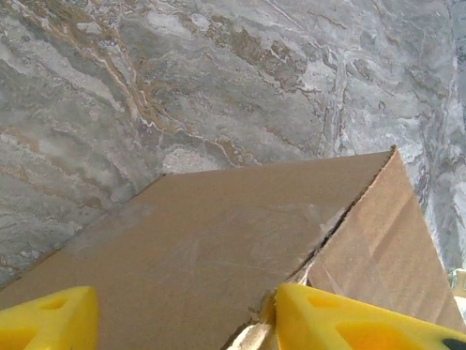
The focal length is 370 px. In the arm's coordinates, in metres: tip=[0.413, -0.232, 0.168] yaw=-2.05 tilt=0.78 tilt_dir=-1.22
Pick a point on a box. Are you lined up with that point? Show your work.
Box: at (186, 264)
Going straight down, the gripper lands at: (130, 283)
Offset right in the picture: about 0.016 m
Offset up in the picture: about 0.005 m
Picture right, in the arm's axes = (cos(yaw), sin(yaw)) = (cos(-2.05), sin(-2.05)) = (-0.461, -0.887)
Picture up, in the arm's axes = (-sin(yaw), cos(yaw)) = (0.887, -0.461)
Move = offset right * picture right + offset up * picture up = 0.016 * (-0.461, -0.887) + 0.005 * (0.887, -0.461) = (-0.003, -0.016) m
Target = tip + move = (0.413, -0.232) + (-0.003, -0.016) = (0.410, -0.248) m
Distance to move = sqrt((-0.003)^2 + (-0.016)^2) = 0.016 m
Lined up (within 0.02 m)? 0.016 < 0.02, so yes
